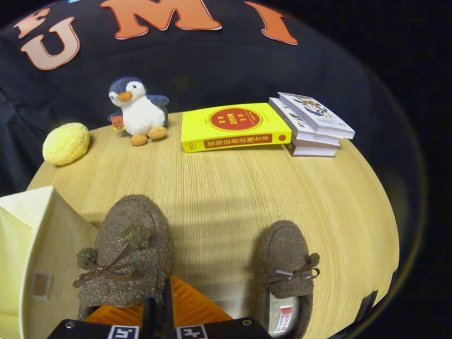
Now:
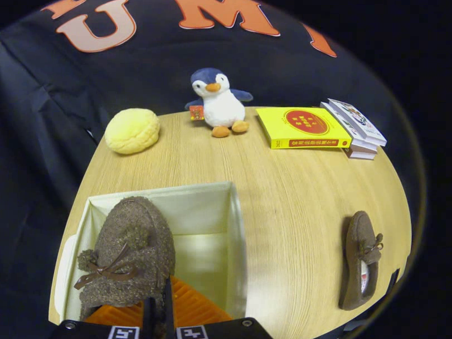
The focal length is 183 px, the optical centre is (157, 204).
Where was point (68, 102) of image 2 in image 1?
[31, 115]
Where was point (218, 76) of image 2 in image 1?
[130, 84]
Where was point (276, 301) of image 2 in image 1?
hidden
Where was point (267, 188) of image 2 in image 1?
[164, 194]
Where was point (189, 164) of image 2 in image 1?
[101, 173]
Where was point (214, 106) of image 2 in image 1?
[130, 116]
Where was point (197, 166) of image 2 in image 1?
[106, 175]
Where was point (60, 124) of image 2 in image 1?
[24, 136]
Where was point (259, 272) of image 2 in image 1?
hidden
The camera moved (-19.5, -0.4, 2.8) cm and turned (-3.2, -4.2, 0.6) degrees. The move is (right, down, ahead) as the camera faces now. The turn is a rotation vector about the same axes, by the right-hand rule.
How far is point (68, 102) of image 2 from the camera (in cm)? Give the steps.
In image 1: (31, 115)
Lens distortion: too large to triangulate
Depth: about 69.7 cm
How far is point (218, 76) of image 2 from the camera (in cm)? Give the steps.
In image 1: (130, 84)
Lens distortion: too large to triangulate
Depth: about 32.4 cm
